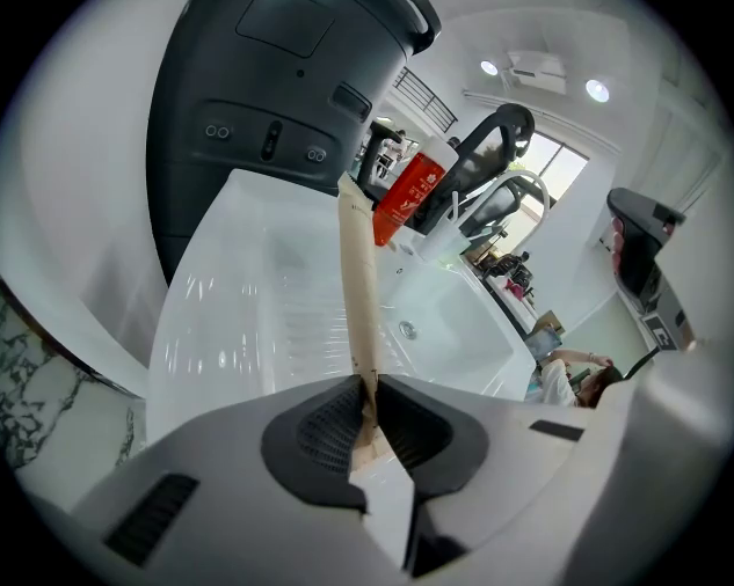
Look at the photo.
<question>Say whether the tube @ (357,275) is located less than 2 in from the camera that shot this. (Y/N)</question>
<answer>N</answer>
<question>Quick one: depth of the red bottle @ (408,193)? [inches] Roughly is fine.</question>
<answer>Approx. 10 in</answer>
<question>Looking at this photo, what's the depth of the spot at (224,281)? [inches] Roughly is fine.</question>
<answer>Approx. 5 in</answer>
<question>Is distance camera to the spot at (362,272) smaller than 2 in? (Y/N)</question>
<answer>N</answer>
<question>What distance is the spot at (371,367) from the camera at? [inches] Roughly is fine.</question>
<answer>Approx. 4 in</answer>
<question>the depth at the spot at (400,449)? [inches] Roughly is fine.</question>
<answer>Approx. 3 in</answer>
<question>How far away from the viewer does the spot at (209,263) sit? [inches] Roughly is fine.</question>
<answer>Approx. 5 in</answer>
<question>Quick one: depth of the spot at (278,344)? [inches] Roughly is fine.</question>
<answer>Approx. 5 in</answer>
